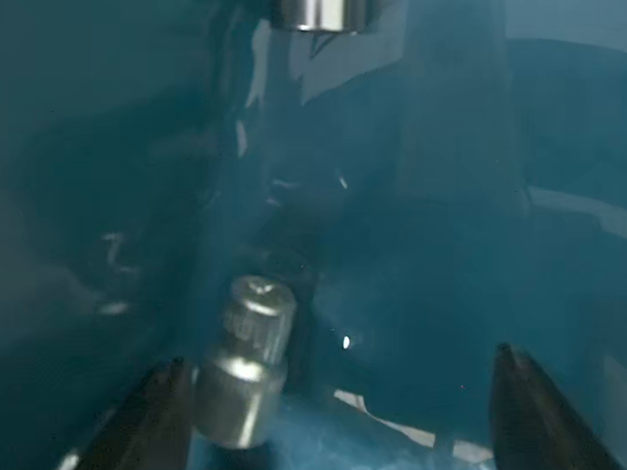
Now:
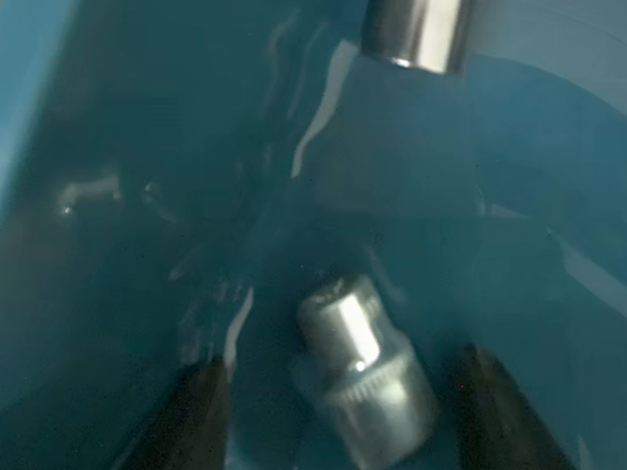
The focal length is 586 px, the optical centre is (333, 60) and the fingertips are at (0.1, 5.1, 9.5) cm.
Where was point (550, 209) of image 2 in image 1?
[485, 134]
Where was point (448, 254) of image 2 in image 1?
[403, 198]
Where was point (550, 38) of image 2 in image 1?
out of view
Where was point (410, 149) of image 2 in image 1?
[342, 106]
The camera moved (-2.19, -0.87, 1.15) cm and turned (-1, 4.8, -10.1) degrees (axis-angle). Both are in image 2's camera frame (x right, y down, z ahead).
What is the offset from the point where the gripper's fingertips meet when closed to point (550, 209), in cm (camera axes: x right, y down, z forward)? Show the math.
Same point in image 1: (485, 134)
Lens distortion: small
Without the rotation = (485, 134) rotated by (1, -4.8, 10.1) degrees = (420, 143)
Parallax in x = 420 - 550 = -130 px
Pixels from centre = 420 - 333 = 87 px
Depth = (focal length * move right - pixels from centre * move ahead) / parallax = (586 * (-2.19) - 87 * 1.15) / (-130) = (-1283.34 - 100.05) / (-130) = -1383.39 / (-130) = 10.6 cm
Right of the camera ≈ 3.9 cm
Down from the camera ≈ 2.5 cm
From the fingertips = (right, down, depth) - fingertips = (3.9, 2.5, 10.6) - (0.1, 5.1, 9.5) = (3.8, -2.6, 1.1) cm
If I closed now, would that point be between the fingertips? no
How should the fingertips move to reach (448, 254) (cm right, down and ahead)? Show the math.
Same point in image 1: (403, 198)
Lens distortion: small
Without the rotation = (403, 198) rotated by (1, -4.8, 10.1) degrees = (330, 192)
Parallax in x = 330 - 448 = -118 px
Pixels from centre = 330 - 333 = -3 px
Depth = (focal length * move right - pixels from centre * move ahead) / parallax = (586 * (-2.19) - (-3) * 1.15) / (-118) = (-1283.34 - (-3.45)) / (-118) = -1279.89 / (-118) = 10.8 cm
Right of the camera ≈ 2.1 cm
Down from the camera ≈ 3.3 cm
From the fingertips = (right, down, depth) - fingertips = (2.1, 3.3, 10.8) - (0.1, 5.1, 9.5) = (2.0, -1.8, 1.3) cm
If I closed now, would that point be between the fingertips? no
